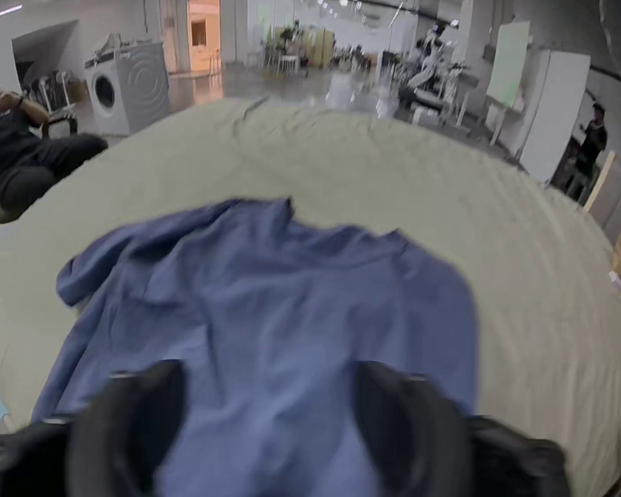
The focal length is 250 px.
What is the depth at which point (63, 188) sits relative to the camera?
0.36 m

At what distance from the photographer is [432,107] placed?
308.5cm

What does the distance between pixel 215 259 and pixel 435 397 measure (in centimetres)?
24.2

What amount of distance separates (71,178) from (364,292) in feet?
2.22

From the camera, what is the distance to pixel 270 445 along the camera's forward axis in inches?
5.95

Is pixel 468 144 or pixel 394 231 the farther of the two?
pixel 468 144

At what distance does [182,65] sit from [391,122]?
7.28m

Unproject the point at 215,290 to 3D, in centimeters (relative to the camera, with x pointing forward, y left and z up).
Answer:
(23.6, 9.4, -4.3)

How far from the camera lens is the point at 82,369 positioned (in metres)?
0.15

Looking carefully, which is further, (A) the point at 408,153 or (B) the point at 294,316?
(A) the point at 408,153

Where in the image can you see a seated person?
[0,142]

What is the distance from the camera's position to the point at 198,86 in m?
3.69

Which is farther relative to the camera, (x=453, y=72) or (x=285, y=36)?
(x=285, y=36)

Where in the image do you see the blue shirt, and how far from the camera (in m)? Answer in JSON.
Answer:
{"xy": [258, 324], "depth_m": 0.224}

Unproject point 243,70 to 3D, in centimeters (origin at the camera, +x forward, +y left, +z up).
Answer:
(490.3, 143.6, 433.0)

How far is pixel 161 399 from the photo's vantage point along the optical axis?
7.1 cm

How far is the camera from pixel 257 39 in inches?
190.68

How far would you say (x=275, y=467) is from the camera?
0.14 metres

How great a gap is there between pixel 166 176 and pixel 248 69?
6347 mm
